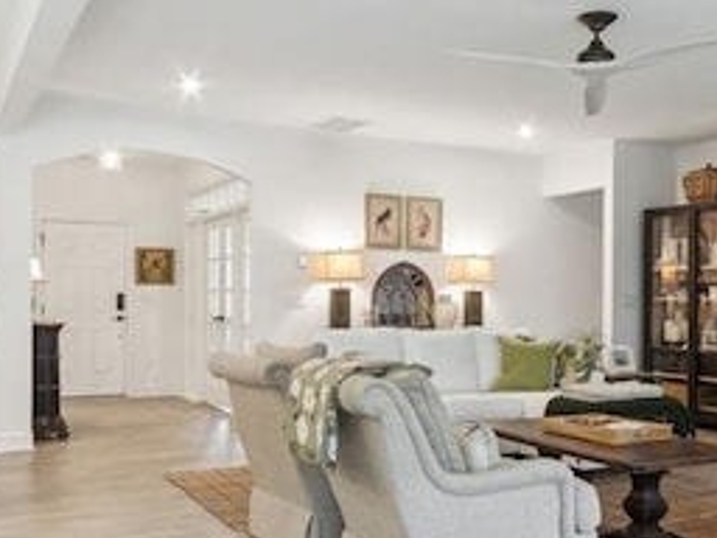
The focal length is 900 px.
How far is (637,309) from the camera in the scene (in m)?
8.75

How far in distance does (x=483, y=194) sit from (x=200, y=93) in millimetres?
3324

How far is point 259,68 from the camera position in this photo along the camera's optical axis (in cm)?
618

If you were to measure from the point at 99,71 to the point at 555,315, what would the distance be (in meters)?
5.28

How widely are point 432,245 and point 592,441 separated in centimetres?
464

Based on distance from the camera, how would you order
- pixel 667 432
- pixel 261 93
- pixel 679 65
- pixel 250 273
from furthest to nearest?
pixel 250 273 > pixel 261 93 > pixel 679 65 > pixel 667 432

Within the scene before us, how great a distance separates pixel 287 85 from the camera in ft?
21.7

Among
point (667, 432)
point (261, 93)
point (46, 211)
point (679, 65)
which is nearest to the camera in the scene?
point (667, 432)

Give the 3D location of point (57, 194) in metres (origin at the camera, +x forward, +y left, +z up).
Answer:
(10.74, 3.41, 0.84)

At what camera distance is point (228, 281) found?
9519 mm

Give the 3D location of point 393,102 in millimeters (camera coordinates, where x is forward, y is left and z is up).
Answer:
(7039, -287, 1279)

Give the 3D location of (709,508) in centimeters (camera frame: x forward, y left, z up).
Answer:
(491, -199, -135)

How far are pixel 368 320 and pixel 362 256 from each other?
61 cm

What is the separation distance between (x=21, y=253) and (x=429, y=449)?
5200mm

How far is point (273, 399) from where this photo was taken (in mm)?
3849

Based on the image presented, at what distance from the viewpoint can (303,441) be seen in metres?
3.20

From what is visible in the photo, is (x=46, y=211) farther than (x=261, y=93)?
Yes

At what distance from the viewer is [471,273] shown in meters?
8.86

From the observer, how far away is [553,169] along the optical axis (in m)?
9.34

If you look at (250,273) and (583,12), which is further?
(250,273)

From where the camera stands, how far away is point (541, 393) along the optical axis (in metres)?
6.58

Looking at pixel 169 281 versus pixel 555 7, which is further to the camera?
pixel 169 281

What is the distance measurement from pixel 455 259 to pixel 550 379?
2353mm
